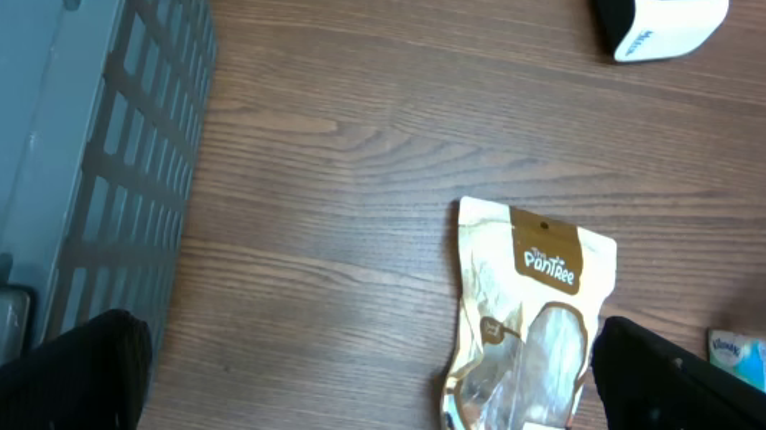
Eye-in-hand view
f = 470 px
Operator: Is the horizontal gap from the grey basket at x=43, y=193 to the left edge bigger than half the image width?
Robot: No
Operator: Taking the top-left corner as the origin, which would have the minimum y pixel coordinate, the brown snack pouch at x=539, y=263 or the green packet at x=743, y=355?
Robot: The brown snack pouch
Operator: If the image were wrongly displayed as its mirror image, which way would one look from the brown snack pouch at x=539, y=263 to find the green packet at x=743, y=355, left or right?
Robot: Left
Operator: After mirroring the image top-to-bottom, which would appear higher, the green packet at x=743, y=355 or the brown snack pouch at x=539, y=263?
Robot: The green packet
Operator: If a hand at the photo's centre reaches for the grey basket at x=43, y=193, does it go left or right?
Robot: Left
